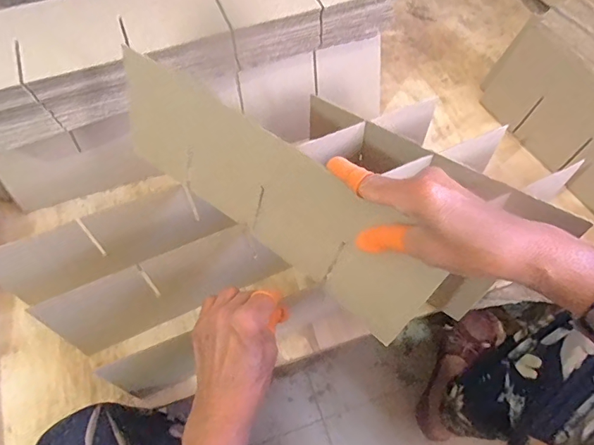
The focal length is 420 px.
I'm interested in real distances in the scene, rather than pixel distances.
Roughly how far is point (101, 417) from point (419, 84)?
2.158ft

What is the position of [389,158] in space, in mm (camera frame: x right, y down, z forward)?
(116, -80, 529)

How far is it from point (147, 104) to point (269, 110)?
0.23 m

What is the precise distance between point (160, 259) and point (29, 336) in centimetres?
22.3

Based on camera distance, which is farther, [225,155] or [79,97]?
[79,97]

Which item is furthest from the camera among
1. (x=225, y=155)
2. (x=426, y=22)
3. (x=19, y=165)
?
(x=426, y=22)

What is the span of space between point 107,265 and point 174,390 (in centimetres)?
16.5

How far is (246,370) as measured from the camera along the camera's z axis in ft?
1.07

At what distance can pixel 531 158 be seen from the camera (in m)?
0.64

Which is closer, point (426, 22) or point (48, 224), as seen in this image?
point (48, 224)

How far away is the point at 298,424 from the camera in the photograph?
769 millimetres

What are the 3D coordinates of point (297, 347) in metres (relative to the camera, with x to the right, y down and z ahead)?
(0.000, 0.149, 0.500)

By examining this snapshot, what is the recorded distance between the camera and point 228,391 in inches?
12.69

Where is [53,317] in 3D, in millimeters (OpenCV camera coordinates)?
(-237, 93, 408)

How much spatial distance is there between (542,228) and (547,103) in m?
0.42

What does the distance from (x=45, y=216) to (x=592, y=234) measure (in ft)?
2.53

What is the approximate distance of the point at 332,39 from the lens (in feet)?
1.80

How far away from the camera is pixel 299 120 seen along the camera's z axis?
0.65m

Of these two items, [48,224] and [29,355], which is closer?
[29,355]

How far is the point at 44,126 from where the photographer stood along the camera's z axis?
49.6 cm

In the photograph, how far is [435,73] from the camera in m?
0.73

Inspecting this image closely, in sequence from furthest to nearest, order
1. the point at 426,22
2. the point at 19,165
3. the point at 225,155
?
the point at 426,22 → the point at 19,165 → the point at 225,155

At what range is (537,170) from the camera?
2.077ft
